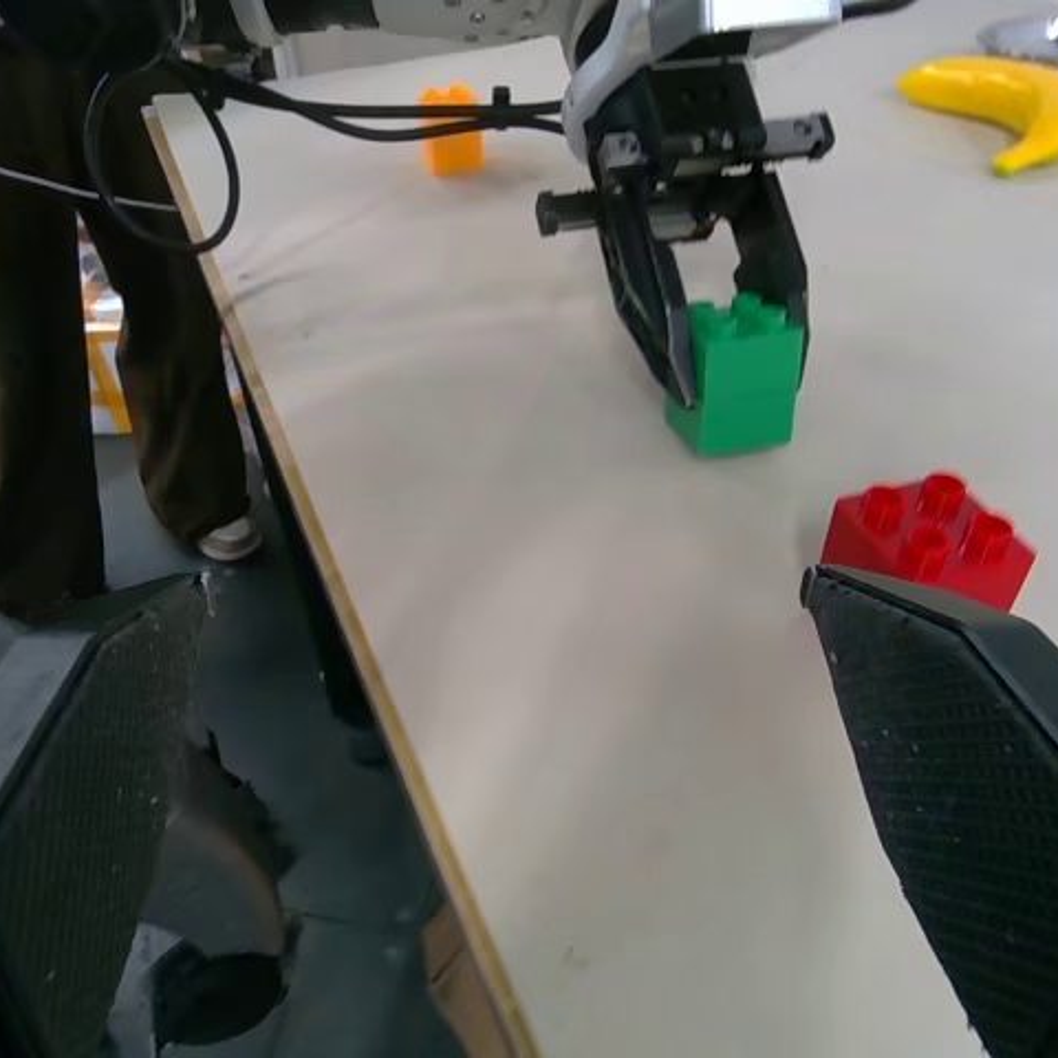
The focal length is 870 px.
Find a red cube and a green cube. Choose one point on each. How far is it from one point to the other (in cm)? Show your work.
Red cube: at (922, 530), depth ≈ 19.5 cm
Green cube: at (746, 342), depth ≈ 25.8 cm
Offset across the image ≈ 5.9 cm
Depth offset = 25.8 − 19.5 = 6.3 cm
Distance = √(offset across the image² + depth offset²) = √(5.9² + 6.3²) = 8.6 cm
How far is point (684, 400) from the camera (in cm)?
27.2
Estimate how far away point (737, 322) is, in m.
0.26
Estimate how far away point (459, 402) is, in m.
0.32
